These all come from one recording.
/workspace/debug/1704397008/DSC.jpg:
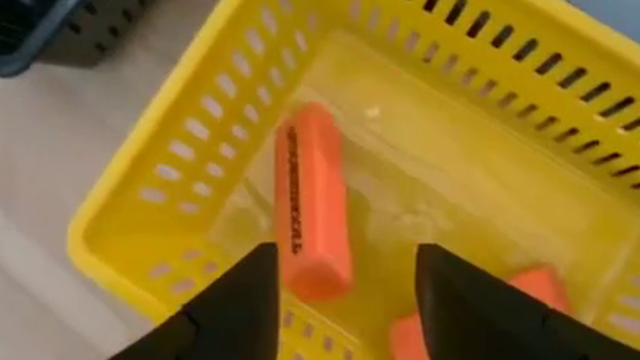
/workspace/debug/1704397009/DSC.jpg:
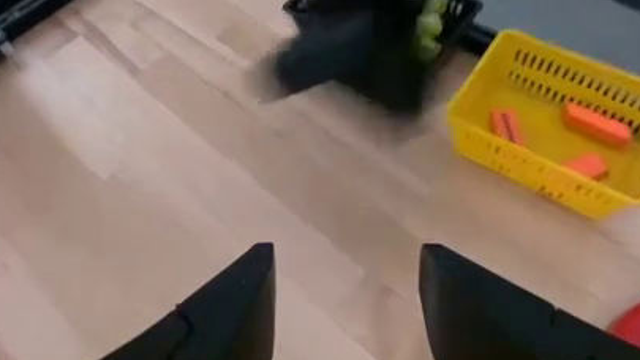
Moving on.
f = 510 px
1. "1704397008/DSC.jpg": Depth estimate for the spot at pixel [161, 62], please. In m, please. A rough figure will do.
0.18 metres
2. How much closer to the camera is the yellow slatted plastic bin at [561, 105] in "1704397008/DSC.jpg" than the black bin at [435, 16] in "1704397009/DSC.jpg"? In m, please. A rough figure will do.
0.30 metres
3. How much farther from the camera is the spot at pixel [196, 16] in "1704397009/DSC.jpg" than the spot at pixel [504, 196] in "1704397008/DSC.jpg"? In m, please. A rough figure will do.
0.40 metres
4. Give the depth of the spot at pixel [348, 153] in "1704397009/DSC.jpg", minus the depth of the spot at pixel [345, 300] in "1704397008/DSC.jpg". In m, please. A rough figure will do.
0.29 metres
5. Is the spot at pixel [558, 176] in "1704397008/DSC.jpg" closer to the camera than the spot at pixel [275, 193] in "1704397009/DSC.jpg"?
yep
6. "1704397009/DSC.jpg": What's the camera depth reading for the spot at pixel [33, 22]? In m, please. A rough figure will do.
0.59 metres
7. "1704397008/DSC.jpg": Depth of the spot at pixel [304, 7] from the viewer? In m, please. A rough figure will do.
0.15 metres
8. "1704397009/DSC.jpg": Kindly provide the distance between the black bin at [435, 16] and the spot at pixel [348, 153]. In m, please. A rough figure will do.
0.14 metres
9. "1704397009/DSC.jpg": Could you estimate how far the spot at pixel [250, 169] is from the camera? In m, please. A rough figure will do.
0.46 metres
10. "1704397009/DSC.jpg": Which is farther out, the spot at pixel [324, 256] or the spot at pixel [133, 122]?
the spot at pixel [133, 122]
